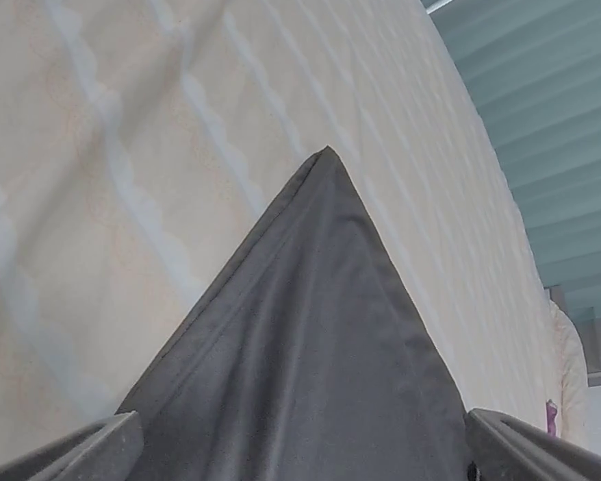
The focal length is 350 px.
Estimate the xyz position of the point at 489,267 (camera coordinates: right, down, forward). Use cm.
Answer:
(37.4, 5.3, 65.3)

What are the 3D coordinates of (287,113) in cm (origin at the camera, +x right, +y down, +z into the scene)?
(-1.1, -10.9, 29.7)

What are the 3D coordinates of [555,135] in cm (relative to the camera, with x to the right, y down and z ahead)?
(105.5, -43.8, 124.8)

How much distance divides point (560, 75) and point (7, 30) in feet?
5.326

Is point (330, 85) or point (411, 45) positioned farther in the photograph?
point (411, 45)

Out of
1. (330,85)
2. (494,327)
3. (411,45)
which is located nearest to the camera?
(330,85)

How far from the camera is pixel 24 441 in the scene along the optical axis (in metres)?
0.111

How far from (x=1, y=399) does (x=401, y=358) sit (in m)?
0.299

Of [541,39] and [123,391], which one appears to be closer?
[123,391]

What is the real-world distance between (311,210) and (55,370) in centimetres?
19.5

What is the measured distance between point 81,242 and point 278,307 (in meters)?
0.122

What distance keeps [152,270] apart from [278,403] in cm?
10.8

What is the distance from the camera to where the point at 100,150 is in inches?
6.59

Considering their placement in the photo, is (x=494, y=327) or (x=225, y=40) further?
(x=494, y=327)

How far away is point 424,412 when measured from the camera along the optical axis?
1.065 feet

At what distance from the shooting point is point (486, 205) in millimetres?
769

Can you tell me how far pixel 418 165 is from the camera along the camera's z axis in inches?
19.41

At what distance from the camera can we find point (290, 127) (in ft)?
0.964

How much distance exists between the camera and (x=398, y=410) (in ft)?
0.961

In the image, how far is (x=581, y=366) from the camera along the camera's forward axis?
108.3 centimetres

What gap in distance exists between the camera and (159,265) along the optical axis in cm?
18.1

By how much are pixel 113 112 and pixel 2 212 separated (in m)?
0.081

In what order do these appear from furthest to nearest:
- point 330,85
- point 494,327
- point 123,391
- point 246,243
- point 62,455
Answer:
point 494,327
point 330,85
point 246,243
point 123,391
point 62,455
